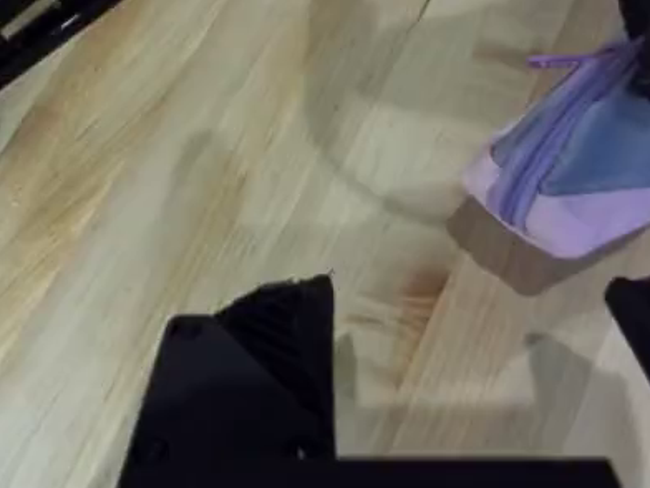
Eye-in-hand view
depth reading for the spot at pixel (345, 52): 415 mm
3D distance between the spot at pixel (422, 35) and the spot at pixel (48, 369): 323 mm
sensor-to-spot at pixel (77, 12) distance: 448 mm
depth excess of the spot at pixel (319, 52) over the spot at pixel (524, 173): 167 mm
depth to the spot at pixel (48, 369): 372 mm
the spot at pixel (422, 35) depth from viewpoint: 411 mm
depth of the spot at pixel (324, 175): 388 mm
